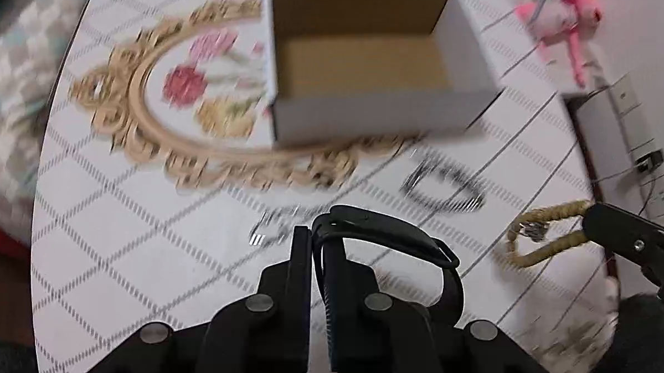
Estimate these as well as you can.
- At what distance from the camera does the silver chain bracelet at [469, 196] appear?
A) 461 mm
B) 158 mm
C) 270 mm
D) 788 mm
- C
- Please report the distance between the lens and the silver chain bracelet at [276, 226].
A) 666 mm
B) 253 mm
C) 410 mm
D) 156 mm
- B
